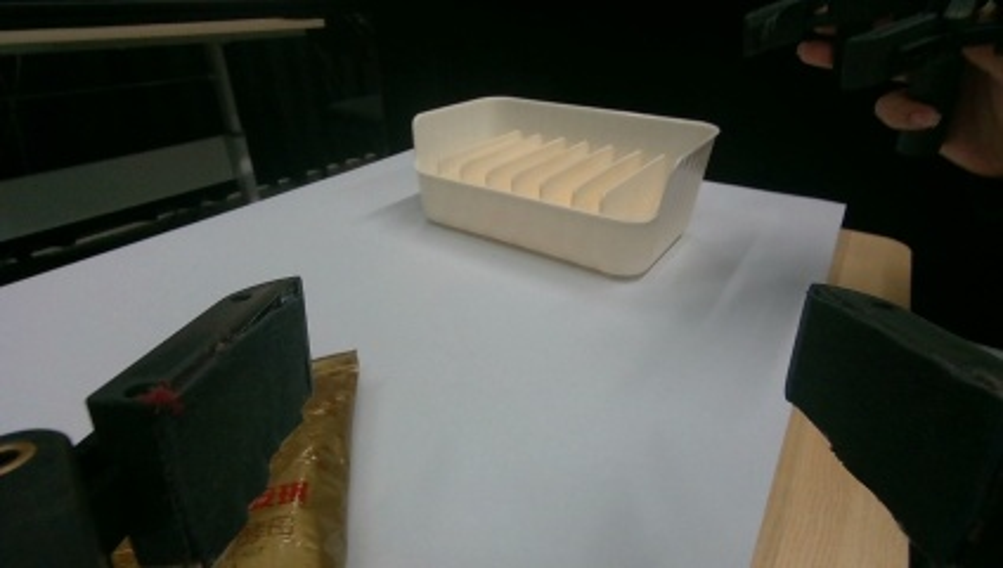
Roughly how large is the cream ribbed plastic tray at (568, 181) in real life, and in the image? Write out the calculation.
Physical size ≈ 23.9 cm
Edge pixels: (417, 168), (694, 203)
Size in pixels = sqrt((694 - 417)^2 + (203 - 168)^2) = 279 px
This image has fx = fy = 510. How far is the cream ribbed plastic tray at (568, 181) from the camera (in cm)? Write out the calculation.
Depth = focal length * physical size / size in pixels = 510 * 23.9 / 279 = 43.7 cm
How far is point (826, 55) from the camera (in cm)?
31.8
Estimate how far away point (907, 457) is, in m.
0.069
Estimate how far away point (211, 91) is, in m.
1.797
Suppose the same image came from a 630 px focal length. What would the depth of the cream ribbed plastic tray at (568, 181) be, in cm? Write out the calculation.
Depth = focal length * physical size / size in pixels = 630 * 23.9 / 279 = 54.0 cm
